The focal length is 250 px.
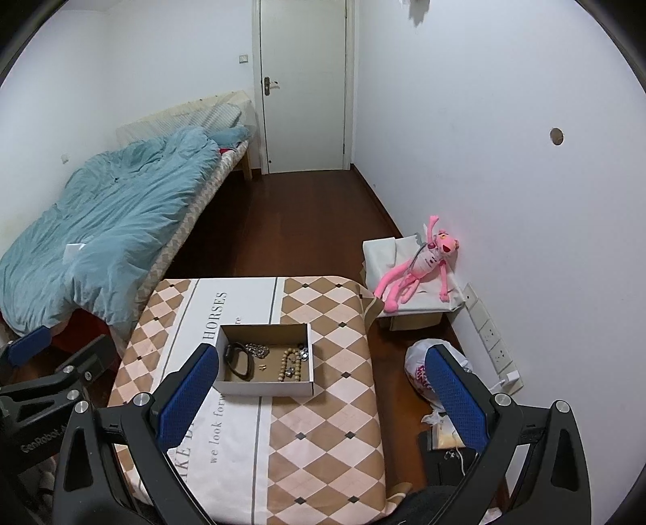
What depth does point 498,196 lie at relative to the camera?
0.593 m

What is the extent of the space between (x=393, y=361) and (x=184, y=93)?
2.718 metres

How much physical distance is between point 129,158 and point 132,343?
71.45 inches

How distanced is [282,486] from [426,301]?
81.0cm

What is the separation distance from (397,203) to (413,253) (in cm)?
48.5

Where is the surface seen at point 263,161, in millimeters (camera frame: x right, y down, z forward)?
(-591, -1165, 2324)

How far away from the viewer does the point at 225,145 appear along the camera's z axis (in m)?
1.614

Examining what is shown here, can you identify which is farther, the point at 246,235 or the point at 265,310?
the point at 246,235

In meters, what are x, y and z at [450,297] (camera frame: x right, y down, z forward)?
(0.511, 0.087, 0.886)

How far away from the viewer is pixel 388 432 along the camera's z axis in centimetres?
71.0

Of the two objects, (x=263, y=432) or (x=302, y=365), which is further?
(x=302, y=365)

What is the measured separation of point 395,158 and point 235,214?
1.223 meters

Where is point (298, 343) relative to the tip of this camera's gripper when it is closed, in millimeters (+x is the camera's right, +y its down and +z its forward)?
(-48, 103, 363)

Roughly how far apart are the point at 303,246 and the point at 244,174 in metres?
1.321

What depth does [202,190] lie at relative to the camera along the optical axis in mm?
1099

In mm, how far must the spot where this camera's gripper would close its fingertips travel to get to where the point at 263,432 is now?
343

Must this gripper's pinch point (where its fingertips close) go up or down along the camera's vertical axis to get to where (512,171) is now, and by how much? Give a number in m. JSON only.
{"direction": "up", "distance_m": 0.330}

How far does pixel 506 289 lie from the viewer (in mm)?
603

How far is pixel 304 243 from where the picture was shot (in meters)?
1.519

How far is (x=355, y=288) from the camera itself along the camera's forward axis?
24.22 inches

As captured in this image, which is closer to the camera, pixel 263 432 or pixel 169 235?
pixel 263 432

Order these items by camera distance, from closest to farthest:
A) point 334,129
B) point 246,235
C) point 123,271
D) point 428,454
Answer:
1. point 123,271
2. point 428,454
3. point 246,235
4. point 334,129

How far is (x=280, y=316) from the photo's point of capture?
551mm

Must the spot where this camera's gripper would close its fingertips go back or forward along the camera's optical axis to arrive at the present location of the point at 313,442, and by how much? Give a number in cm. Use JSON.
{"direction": "forward", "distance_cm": 22.0}

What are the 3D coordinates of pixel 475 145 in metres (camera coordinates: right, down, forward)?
(0.523, -0.437, 0.641)

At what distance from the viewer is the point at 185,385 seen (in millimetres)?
76

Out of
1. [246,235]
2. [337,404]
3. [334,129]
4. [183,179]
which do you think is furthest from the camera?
[334,129]
